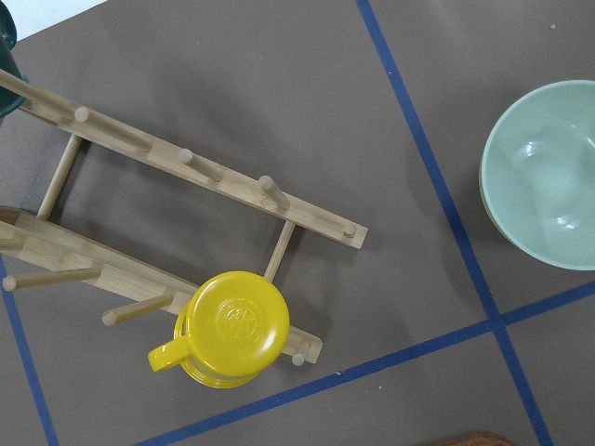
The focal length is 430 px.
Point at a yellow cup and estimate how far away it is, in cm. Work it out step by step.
Location: (232, 327)
Edges: (185, 306), (265, 367)
Size in pixels = √((265 - 185)² + (367 - 306)²) = 101 px
Actual size ≈ 6.3 cm
Distance = focal length × actual size / size in pixels = 430 × 6.3 / 101 = 26.8 cm
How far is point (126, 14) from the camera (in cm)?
40.6
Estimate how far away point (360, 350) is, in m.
0.365
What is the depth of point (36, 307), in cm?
39.8
